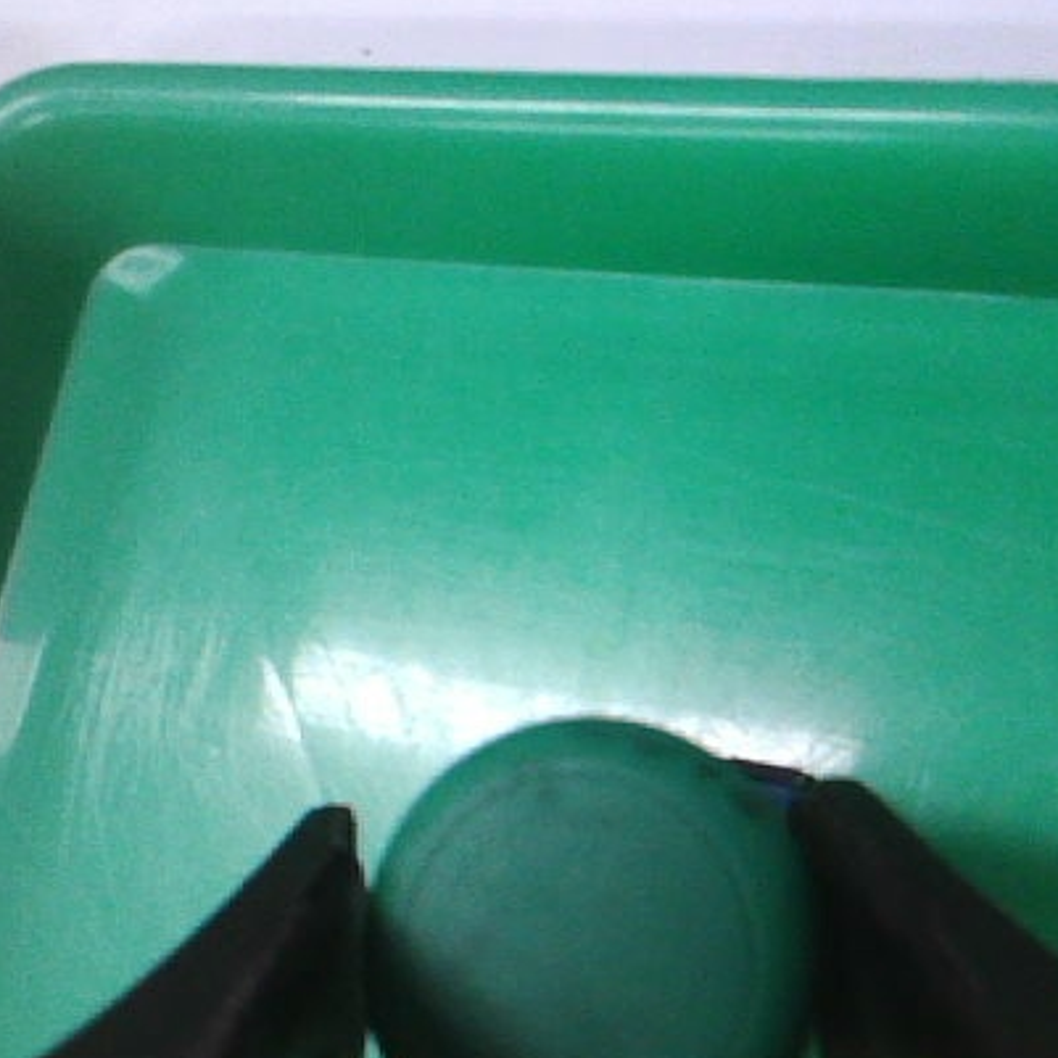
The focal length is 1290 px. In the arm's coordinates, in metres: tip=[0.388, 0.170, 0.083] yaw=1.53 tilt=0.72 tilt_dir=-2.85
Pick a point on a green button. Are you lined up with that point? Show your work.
Green button: at (589, 953)
Where the gripper would land, going straight down: (598, 893)
Gap right in the picture ≈ 0.005 m
Gap up in the picture ≈ -0.006 m
Picture right, in the arm's axes = (cos(yaw), sin(yaw)) = (cos(1.53), sin(1.53)) = (0.041, 0.999)
Picture up, in the arm's axes = (-sin(yaw), cos(yaw)) = (-0.999, 0.041)
Move = gap right × picture right + gap up × picture up = 0.005 × (0.041, 0.999) + (-0.006) × (-0.999, 0.041) = (0.006, 0.005) m
Target = tip + move = (0.388, 0.170) + (0.006, 0.005) = (0.394, 0.175) m
Distance to move = √(0.006² + 0.005²) = 0.008 m
Lined up (within 0.02 m)? 0.008 < 0.02, so yes
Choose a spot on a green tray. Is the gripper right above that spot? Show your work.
Green tray: at (1030, 529)
Where the gripper would land, going straight down: (598, 893)
Gap right in the picture ≈ 0.045 m
Gap up in the picture ≈ 0.048 m
Picture right, in the arm's axes = (cos(yaw), sin(yaw)) = (cos(1.53), sin(1.53)) = (0.041, 0.999)
Picture up, in the arm's axes = (-sin(yaw), cos(yaw)) = (-0.999, 0.041)
Move = gap right × picture right + gap up × picture up = 0.045 × (0.041, 0.999) + 0.048 × (-0.999, 0.041) = (-0.046, 0.047) m
Target = tip + move = (0.388, 0.170) + (-0.046, 0.047) = (0.342, 0.217) m
Distance to move = √((-0.046)² + 0.047²) = 0.066 m
Lined up (within 0.02 m)? 0.066 ≥ 0.02, so no
